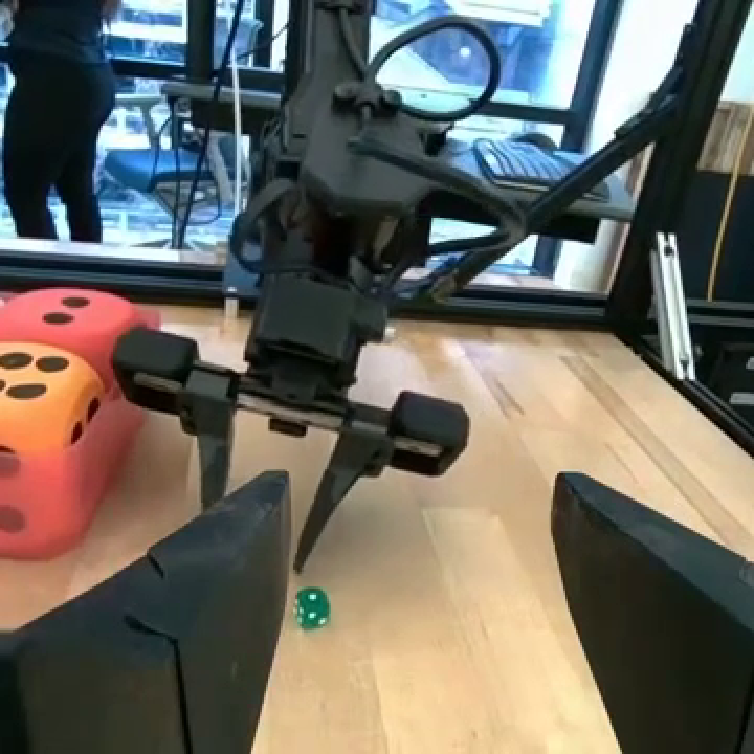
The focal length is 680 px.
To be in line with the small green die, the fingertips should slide 3 cm left.
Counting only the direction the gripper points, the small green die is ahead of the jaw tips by 18 cm.
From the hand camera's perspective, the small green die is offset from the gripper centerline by 16 cm down.
